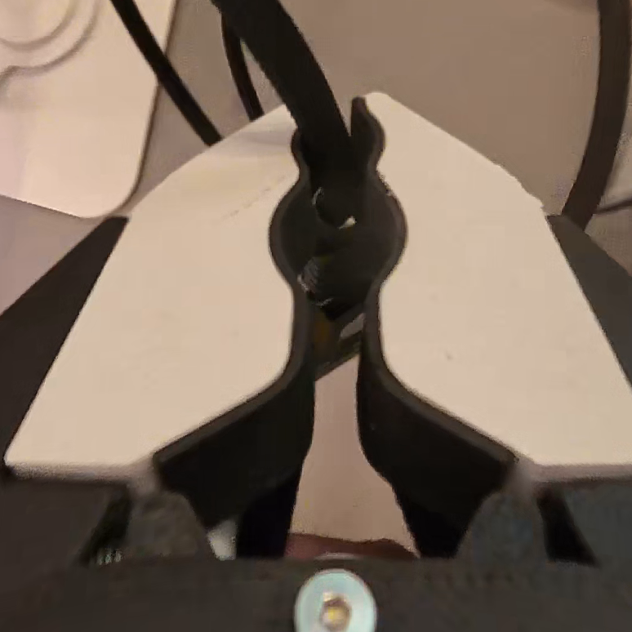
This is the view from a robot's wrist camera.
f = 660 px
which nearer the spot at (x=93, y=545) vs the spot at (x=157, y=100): the spot at (x=93, y=545)
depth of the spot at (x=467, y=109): 0.288 m
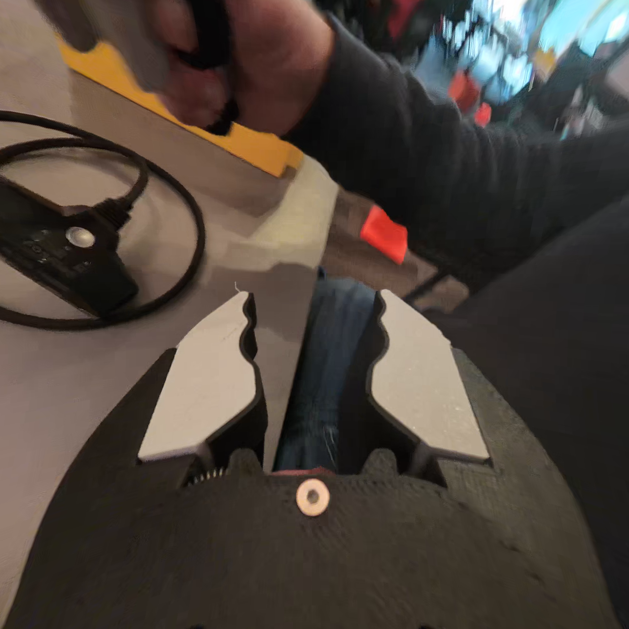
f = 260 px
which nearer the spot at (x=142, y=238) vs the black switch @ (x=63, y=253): the black switch @ (x=63, y=253)
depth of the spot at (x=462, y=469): 0.057 m
